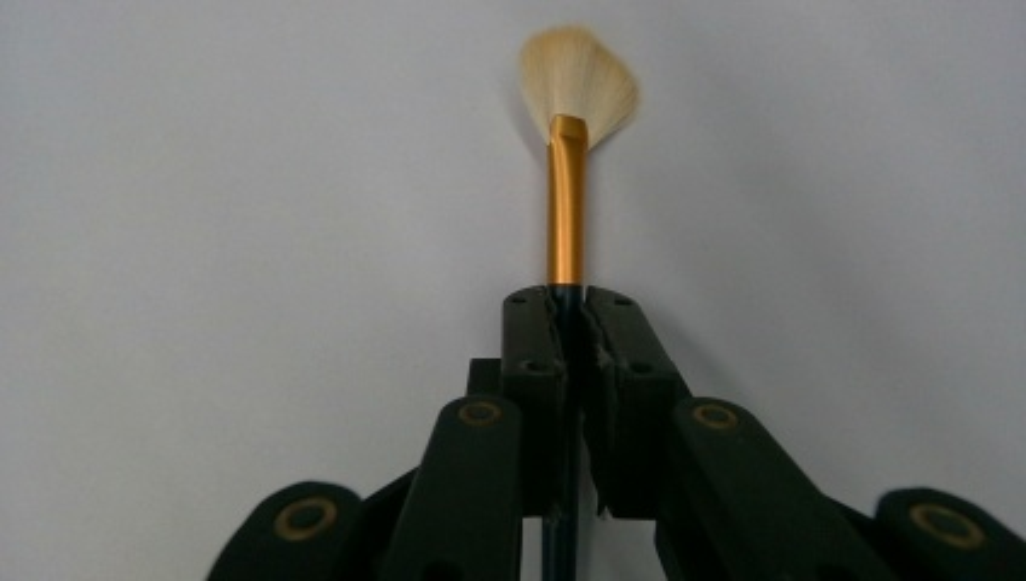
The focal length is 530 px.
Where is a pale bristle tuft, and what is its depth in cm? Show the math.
Location: (579, 83)
Edges: (531, 115), (612, 54)
Size in the image = √((612 − 531)² + (115 − 54)²) = 101 px
True size ≈ 1.9 cm
Depth = focal length × true size ÷ size in the image = 530 × 1.9 ÷ 101 = 10.0 cm
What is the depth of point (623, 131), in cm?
10.9
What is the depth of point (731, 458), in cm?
6.1
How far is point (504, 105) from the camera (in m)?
0.116
